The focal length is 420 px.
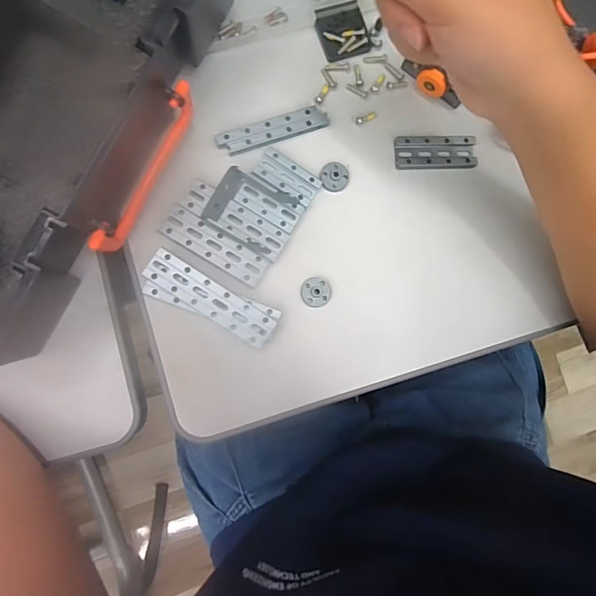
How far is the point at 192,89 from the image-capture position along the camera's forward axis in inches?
12.28

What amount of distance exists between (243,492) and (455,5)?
44.2cm

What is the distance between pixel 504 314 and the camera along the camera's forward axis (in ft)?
1.110

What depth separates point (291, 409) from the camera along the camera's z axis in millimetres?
315

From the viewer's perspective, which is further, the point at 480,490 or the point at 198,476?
the point at 198,476

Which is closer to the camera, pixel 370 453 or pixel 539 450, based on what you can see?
pixel 370 453

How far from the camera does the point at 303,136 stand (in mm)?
321

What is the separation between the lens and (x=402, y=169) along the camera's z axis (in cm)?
33.2

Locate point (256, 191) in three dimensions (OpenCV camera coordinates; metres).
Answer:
(-0.030, -0.078, 0.310)

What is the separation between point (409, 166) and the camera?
0.326 meters

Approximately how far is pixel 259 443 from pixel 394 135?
0.327 metres

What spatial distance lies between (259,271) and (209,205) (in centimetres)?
5.8

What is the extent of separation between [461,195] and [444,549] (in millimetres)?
252

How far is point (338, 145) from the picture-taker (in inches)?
12.84

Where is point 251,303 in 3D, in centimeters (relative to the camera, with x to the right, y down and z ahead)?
(-3.3, 0.4, 30.1)

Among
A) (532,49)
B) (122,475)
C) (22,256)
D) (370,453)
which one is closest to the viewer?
(532,49)

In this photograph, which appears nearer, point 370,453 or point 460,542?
point 460,542

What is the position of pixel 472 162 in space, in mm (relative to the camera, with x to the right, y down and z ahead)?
(136, -106, 331)

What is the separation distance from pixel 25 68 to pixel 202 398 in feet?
0.788

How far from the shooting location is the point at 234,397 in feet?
1.021

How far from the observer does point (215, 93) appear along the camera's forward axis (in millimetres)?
314

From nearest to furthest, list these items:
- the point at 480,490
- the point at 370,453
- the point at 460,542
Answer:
the point at 460,542
the point at 480,490
the point at 370,453

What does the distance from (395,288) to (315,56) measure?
0.190m
